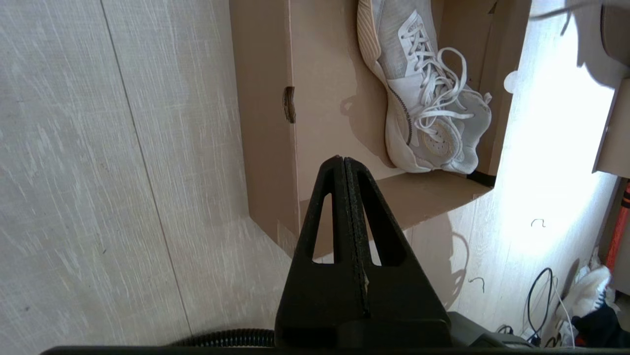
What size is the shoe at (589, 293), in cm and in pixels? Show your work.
Physical size: about 18.6 cm
Opposite edges: (568, 311), (610, 277)
Apparent size = sqrt((610 - 568)^2 + (311 - 277)^2) = 54 px
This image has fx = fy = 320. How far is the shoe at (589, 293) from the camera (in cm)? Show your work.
Depth = focal length * physical size / apparent size = 320 * 18.6 / 54 = 110.2 cm
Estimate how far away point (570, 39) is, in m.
0.62
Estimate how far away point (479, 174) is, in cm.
42.9
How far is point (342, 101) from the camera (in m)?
0.40
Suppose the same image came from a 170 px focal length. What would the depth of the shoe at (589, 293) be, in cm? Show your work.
Depth = focal length * physical size / apparent size = 170 * 18.6 / 54 = 58.6 cm
